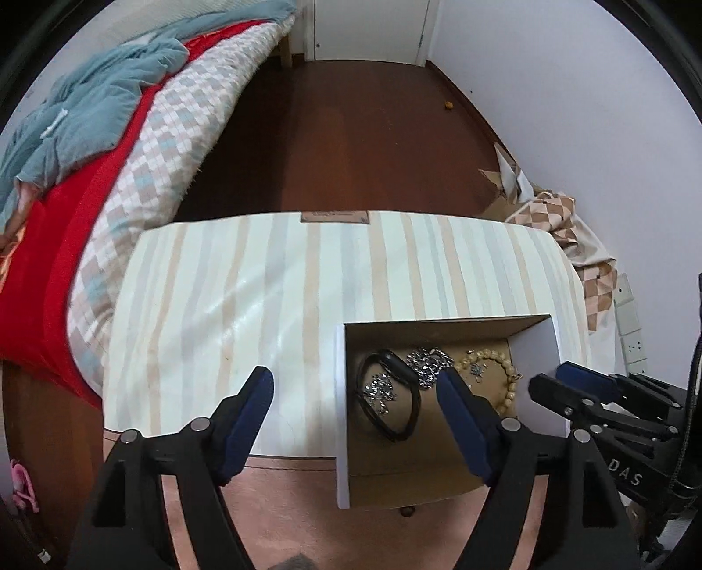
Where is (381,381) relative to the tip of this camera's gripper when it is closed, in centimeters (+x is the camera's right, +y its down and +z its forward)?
(2.4, 3.5, 8.9)

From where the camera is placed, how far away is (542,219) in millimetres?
528

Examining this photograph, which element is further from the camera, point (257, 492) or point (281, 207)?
point (281, 207)

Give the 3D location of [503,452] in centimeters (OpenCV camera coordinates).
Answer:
(4.6, 4.8, 6.4)

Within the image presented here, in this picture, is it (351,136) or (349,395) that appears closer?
(349,395)

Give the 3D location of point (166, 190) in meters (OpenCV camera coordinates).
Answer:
(-0.281, -0.161, 0.309)

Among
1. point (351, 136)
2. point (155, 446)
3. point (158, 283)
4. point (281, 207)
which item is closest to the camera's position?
point (155, 446)

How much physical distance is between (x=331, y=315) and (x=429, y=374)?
101 mm

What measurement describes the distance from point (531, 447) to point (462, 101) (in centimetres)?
179.6

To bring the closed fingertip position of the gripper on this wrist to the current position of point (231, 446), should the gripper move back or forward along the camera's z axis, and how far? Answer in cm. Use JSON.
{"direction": "back", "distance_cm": 6.1}

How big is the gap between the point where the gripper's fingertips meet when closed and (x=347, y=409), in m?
0.096

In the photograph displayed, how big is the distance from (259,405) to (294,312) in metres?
0.147

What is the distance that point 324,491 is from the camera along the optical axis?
183mm

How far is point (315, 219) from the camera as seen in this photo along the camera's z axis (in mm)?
277

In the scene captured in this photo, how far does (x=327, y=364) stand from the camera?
224 mm

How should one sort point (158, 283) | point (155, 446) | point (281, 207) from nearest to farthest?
point (155, 446), point (158, 283), point (281, 207)

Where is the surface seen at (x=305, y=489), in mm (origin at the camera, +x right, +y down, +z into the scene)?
(-40, 160, 182)

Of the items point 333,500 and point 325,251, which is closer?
point 333,500

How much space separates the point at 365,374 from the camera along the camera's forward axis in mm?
222

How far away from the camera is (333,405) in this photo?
0.211 meters

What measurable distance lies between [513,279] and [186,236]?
1.249 ft

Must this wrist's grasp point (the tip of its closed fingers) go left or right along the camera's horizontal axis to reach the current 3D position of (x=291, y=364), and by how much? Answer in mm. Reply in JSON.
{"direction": "left", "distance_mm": 53}

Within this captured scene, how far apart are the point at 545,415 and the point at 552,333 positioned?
73mm

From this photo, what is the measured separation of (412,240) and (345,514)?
27.4cm

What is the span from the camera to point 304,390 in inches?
8.44

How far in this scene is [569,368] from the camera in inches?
5.75

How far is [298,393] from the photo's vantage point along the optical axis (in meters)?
0.213
